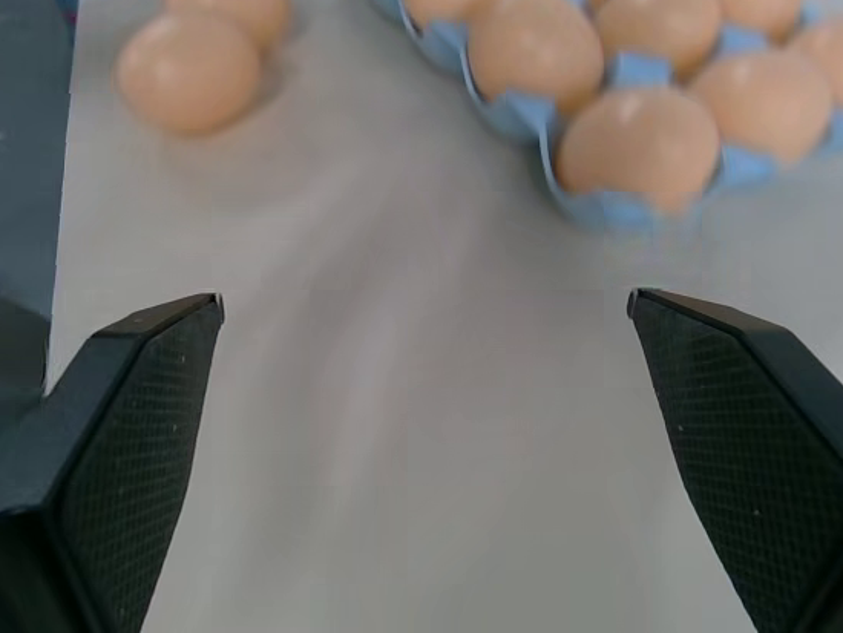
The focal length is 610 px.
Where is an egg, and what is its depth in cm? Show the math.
Location: (187, 72)
Edges: (144, 118), (238, 24)
Span in pixels = √((238 − 144)² + (118 − 24)²) = 133 px
True span ≈ 4.6 cm
Distance = focal length × true span ÷ span in pixels = 610 × 4.6 ÷ 133 = 21.1 cm
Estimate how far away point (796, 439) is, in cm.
6.3
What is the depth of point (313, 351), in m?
0.169
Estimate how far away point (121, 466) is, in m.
0.065
